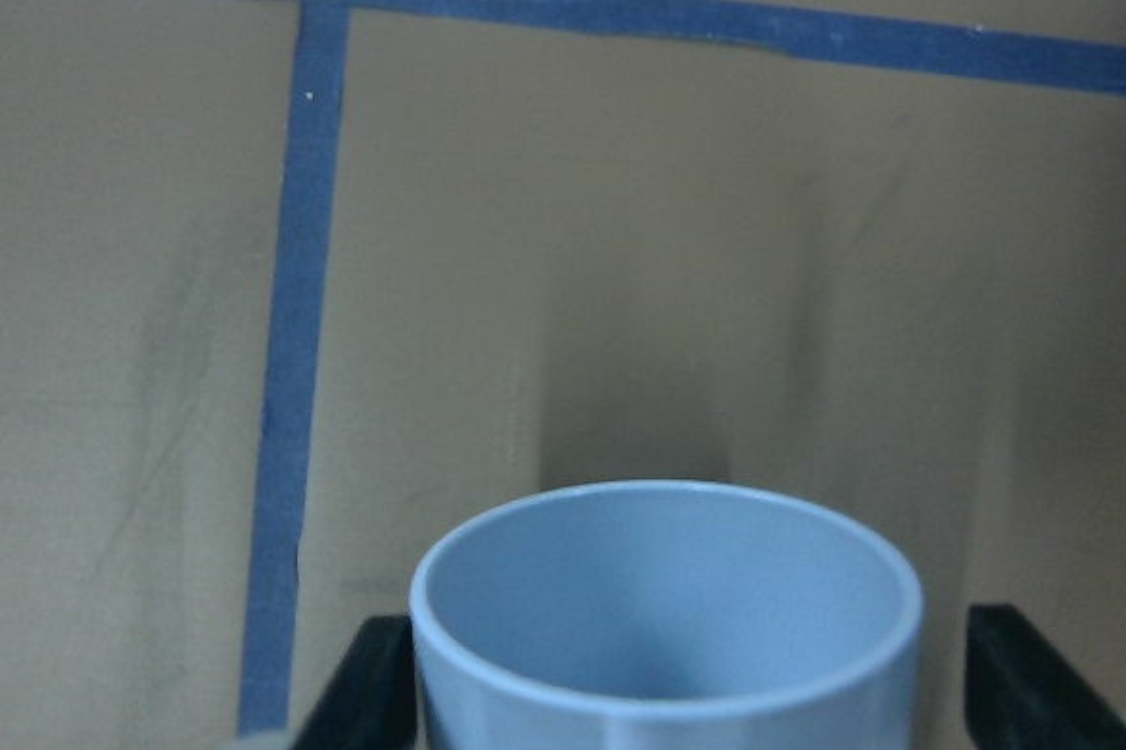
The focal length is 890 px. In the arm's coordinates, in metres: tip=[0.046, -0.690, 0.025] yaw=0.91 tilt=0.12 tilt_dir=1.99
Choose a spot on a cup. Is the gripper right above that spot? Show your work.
Cup: at (628, 622)
Going straight down, the gripper lands at: (684, 628)
Gap right in the picture ≈ -0.009 m
Gap up in the picture ≈ -0.003 m
Picture right, in the arm's axes = (cos(yaw), sin(yaw)) = (cos(0.91), sin(0.91)) = (0.614, 0.790)
Picture up, in the arm's axes = (-sin(yaw), cos(yaw)) = (-0.790, 0.614)
Move = gap right × picture right + gap up × picture up = -0.009 × (0.614, 0.790) + (-0.003) × (-0.790, 0.614) = (-0.003, -0.009) m
New position = tip + move = (0.046, -0.690) + (-0.003, -0.009) = (0.043, -0.699) m
Length of the move = √((-0.003)² + (-0.009)²) = 0.009 m
Lined up (within 0.02 m)? 0.009 < 0.02, so yes
